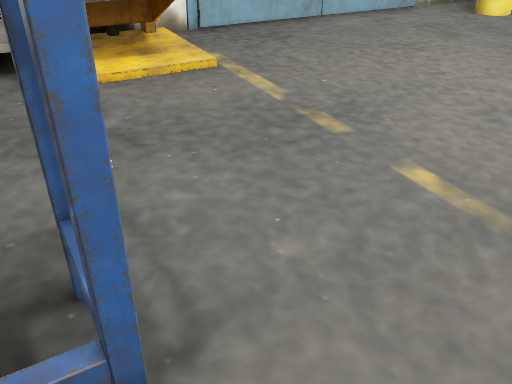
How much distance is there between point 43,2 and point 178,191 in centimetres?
85.6

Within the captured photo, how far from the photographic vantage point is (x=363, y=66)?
2.107 metres

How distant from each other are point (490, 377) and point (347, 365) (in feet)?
0.752

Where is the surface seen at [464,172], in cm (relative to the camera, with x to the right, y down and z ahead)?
(60.0, -5.6, 127.8)

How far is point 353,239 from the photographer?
1.004 metres

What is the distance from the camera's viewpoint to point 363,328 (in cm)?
79.2

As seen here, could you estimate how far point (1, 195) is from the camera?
1108 mm

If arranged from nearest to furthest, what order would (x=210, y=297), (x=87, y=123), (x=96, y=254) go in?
(x=87, y=123)
(x=96, y=254)
(x=210, y=297)

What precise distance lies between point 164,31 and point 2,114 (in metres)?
1.126

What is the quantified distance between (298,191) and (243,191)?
144 millimetres

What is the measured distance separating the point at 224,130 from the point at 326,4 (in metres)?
1.934

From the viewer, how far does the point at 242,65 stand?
6.767 ft

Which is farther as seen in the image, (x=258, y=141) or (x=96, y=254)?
(x=258, y=141)

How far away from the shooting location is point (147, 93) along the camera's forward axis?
5.661ft

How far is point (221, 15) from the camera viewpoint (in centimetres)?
263.4

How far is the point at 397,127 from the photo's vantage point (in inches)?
60.16

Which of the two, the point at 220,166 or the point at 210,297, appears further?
the point at 220,166

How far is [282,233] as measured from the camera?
101.4 cm

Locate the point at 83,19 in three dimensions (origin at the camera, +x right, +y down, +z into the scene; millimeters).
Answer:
(-125, -125, 321)

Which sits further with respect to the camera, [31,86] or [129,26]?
[129,26]

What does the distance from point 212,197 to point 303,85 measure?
915 mm

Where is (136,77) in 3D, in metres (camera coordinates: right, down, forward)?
(-0.501, -0.480, 1.861)

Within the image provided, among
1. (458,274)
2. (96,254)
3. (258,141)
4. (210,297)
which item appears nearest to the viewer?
(96,254)
